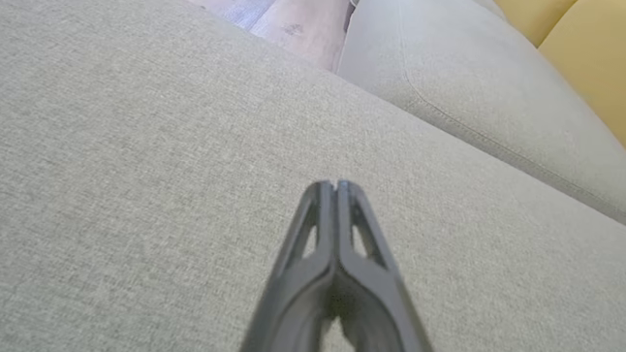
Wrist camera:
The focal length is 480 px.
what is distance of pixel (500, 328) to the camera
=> About 0.241 m.
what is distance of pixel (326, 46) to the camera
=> About 1.596 m.
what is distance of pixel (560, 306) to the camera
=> About 0.278 m.
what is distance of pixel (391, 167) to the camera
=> About 0.315 m.
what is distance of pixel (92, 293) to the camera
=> About 0.164 m.
